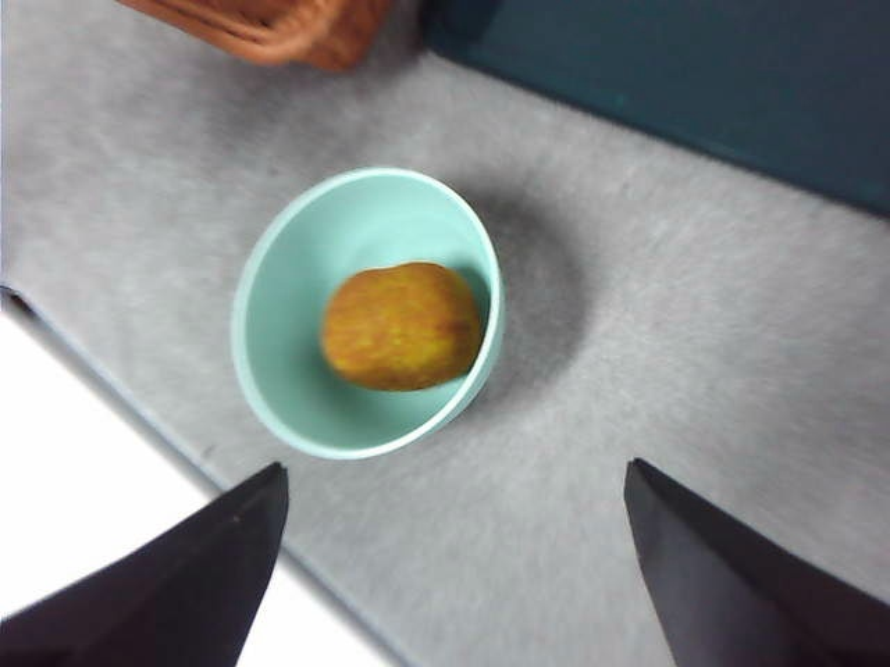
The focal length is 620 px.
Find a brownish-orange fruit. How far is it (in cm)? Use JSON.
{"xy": [399, 330], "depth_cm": 25.6}
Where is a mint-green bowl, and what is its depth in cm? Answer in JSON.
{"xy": [381, 216], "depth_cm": 29.1}
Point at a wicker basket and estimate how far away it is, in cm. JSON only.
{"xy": [323, 34], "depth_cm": 29.6}
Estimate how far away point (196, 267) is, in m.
0.363
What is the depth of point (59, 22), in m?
0.464
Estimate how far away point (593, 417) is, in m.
0.265
